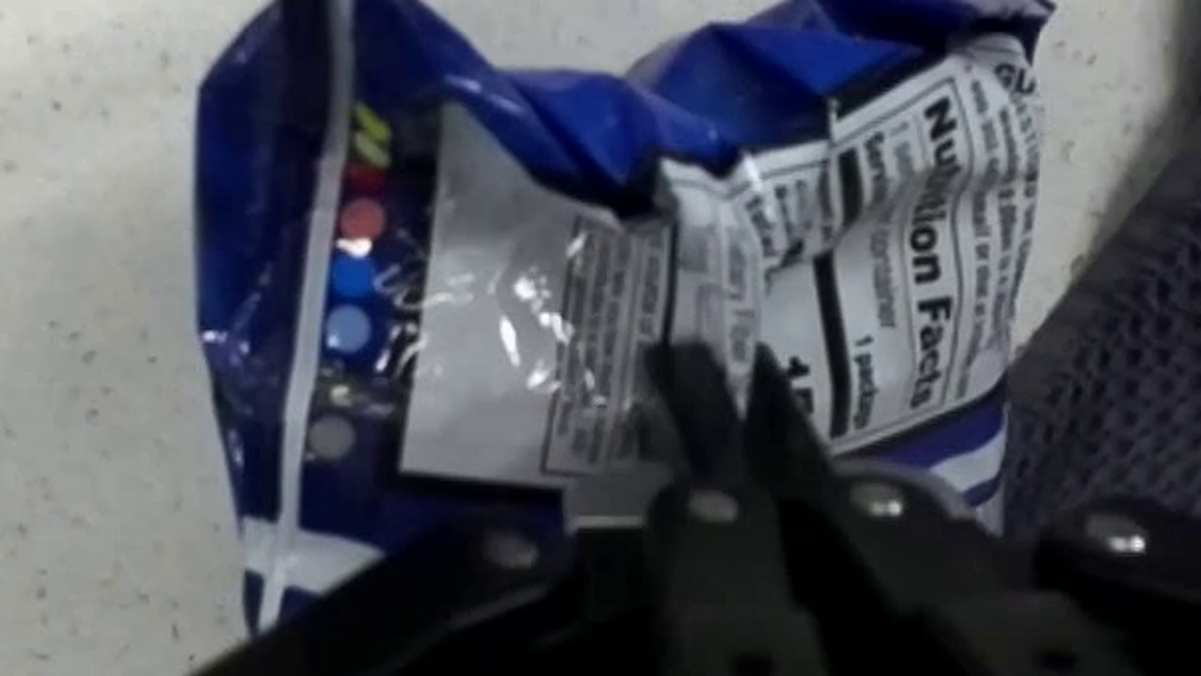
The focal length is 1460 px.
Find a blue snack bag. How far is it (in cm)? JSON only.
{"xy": [484, 225], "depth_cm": 16.5}
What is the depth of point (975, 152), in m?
0.176
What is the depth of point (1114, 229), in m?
0.267
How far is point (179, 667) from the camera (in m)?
0.287
